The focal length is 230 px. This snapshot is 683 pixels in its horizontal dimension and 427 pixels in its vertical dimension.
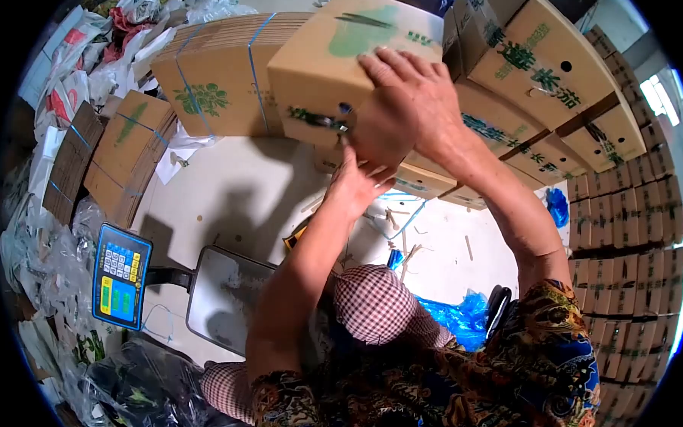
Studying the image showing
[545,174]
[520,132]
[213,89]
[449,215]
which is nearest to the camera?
[520,132]

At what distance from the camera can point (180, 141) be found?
71.0 cm

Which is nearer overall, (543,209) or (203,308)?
(543,209)

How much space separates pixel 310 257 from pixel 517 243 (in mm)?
280

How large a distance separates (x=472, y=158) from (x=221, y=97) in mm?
685

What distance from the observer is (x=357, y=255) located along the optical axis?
0.739 m

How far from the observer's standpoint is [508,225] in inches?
9.37

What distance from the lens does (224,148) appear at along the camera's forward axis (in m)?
0.762

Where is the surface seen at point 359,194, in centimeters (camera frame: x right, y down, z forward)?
(2.8, -3.0, 36.0)

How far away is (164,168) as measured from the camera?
71.1 cm

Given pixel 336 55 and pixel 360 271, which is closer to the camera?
pixel 336 55

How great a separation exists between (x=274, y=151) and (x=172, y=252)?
527 millimetres

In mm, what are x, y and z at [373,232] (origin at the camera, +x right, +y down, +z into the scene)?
(104, 64, 759)

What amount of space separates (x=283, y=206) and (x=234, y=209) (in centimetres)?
17.5

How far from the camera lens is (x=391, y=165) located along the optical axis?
393 mm

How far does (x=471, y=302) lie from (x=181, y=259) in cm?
105.3

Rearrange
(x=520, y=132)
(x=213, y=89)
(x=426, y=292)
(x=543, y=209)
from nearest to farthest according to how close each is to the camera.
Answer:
(x=543, y=209)
(x=520, y=132)
(x=213, y=89)
(x=426, y=292)

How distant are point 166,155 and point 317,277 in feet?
2.734

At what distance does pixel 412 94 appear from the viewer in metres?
0.203

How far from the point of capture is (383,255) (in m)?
0.743

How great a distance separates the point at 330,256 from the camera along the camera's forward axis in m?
0.322

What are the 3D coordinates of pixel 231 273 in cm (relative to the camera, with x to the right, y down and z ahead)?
(-32.0, 17.3, 60.8)
